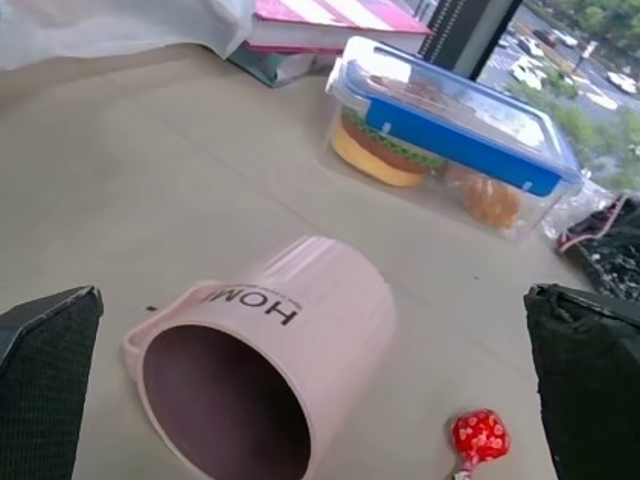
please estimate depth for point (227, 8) It's about 46.7 centimetres away.
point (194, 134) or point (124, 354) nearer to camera Going with point (124, 354).
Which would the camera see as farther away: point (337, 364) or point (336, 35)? The more distant is point (336, 35).
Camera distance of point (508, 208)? The camera is 48.7 centimetres from point (508, 208).
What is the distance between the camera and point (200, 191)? Looks like 38.9 centimetres.
